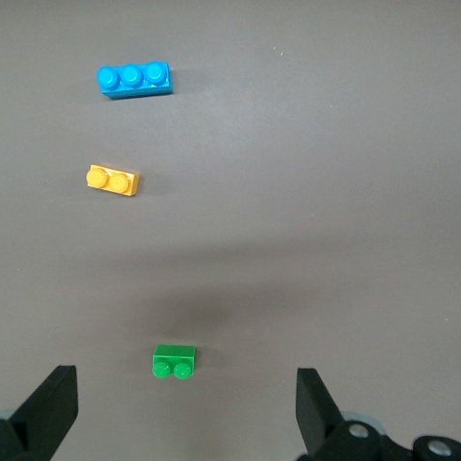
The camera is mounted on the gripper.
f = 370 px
Suppose the image is cut down the middle and the two halves trade places. Would the yellow block at (113,180) then sit in the left-hand half?
no
Ignoring the half of the frame that the yellow block at (113,180) is missing from, which half remains to look at, right or left?
left
